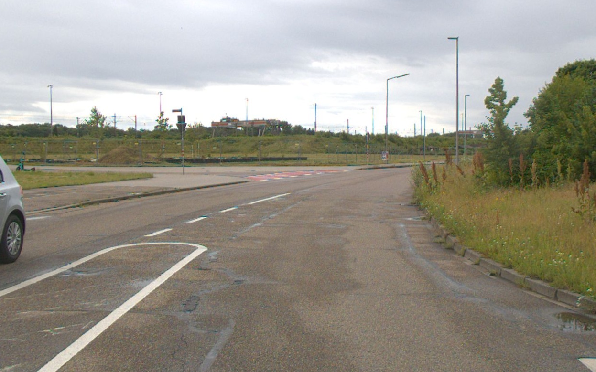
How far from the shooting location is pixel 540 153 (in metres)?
23.0

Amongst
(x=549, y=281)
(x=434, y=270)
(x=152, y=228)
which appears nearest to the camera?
(x=549, y=281)

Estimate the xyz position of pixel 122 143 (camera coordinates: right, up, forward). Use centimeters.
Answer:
(-1588, 369, 6986)

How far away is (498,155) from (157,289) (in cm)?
1656

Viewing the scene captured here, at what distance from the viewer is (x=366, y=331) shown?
6.34m

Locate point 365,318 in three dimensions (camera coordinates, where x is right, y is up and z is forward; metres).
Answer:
(0.60, -1.11, 6.82)

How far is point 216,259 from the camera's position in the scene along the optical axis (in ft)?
33.9

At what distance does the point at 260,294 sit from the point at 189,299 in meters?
0.75

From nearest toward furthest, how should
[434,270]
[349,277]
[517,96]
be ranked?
1. [349,277]
2. [434,270]
3. [517,96]

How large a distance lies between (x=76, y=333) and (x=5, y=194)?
4.28 meters

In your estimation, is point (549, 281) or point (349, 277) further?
point (349, 277)

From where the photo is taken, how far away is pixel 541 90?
7638cm

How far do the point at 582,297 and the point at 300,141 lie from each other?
59.7 meters

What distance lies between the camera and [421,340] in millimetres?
6122

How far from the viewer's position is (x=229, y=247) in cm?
1162

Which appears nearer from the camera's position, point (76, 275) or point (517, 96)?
point (76, 275)

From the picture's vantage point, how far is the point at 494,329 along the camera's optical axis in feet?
21.5

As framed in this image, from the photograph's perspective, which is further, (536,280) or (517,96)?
(517,96)

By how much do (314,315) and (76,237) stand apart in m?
6.80

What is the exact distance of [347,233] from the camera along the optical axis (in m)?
14.0

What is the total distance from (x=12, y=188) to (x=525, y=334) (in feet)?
22.3

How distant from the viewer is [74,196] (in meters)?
21.1

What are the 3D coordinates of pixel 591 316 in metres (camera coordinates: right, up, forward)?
(2.99, -1.26, 7.89)
